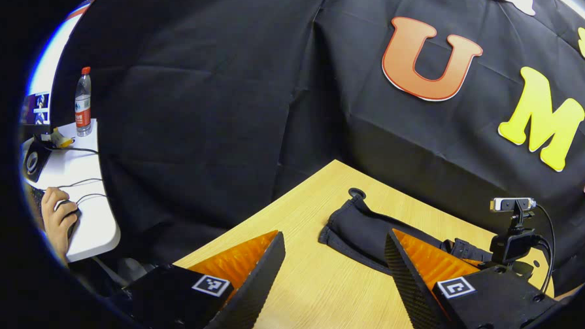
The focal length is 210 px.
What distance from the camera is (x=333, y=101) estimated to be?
2.301 ft

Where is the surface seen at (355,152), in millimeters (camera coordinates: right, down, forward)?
(222, -47, 710)

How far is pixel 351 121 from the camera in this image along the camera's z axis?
67.4 centimetres

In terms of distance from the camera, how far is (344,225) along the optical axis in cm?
40.0

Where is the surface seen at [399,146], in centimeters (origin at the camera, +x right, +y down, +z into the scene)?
(34.0, -6.5, 60.6)

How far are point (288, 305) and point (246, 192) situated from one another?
65.9cm

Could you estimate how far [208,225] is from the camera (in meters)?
0.868

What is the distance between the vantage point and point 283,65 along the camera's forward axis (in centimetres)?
64.8

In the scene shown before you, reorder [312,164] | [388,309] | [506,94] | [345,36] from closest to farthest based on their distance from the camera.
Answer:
[388,309] < [506,94] < [345,36] < [312,164]

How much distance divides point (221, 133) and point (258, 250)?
25.09 inches

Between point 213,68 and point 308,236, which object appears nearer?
point 308,236

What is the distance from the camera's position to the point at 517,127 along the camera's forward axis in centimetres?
35.0

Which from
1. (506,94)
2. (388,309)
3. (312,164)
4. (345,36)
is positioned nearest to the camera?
(388,309)

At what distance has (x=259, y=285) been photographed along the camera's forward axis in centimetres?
9.7

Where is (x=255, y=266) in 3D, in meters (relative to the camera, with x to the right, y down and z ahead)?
(-0.023, 0.064, 0.103)

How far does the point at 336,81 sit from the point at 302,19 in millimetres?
296

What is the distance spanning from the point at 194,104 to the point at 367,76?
0.574m

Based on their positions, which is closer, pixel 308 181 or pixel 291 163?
pixel 308 181

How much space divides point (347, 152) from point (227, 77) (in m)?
0.511

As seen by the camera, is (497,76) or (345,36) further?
(345,36)

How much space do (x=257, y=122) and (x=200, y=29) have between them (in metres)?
0.419

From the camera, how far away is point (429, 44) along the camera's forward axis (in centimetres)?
45.8

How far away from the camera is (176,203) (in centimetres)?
75.3
